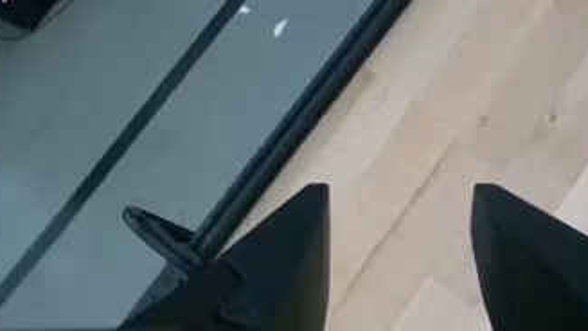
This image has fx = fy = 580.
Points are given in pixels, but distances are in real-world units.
The distance of the spot at (150, 112) from the spot at (31, 42) is about 78 centimeters.
Along the camera's viewing axis, the spot at (504, 182) is 42 centimeters out.
The camera sees the spot at (99, 168) at a depth of 190 centimeters.
In camera coordinates, the spot at (150, 112) has a depth of 188 centimeters.
From where the picture was taken, the spot at (256, 164) is about 51 centimeters away.
Of the spot at (31, 42) and the spot at (202, 2), the one sitting further away is the spot at (31, 42).
The spot at (42, 78) has a depth from the camera of 221 centimeters.
